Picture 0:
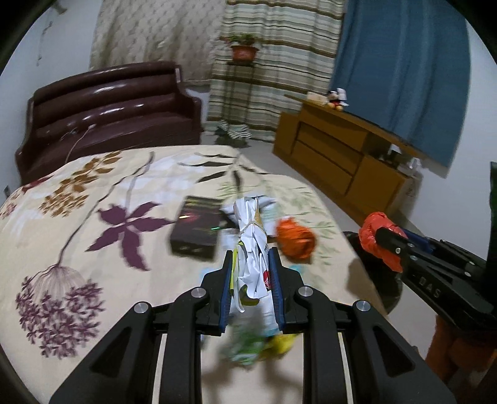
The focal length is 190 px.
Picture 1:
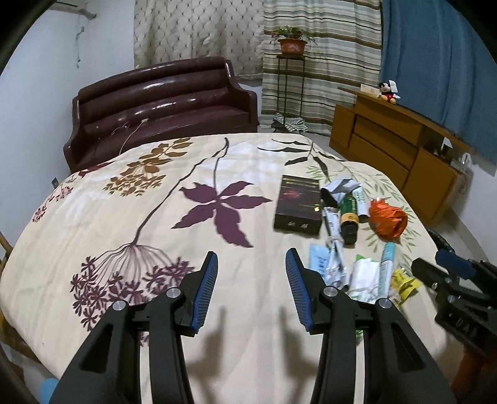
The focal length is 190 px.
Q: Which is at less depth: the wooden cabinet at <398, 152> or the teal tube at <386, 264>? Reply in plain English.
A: The teal tube, by the look of it.
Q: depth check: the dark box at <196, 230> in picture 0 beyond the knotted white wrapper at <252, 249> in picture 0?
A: Yes
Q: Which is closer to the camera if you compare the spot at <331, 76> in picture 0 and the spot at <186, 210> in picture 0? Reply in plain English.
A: I'd say the spot at <186, 210> in picture 0.
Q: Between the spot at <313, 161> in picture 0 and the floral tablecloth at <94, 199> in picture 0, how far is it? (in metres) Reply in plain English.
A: approx 1.580 m
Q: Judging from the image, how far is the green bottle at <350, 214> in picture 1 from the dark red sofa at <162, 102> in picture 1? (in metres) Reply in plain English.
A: That's roughly 2.074 m.
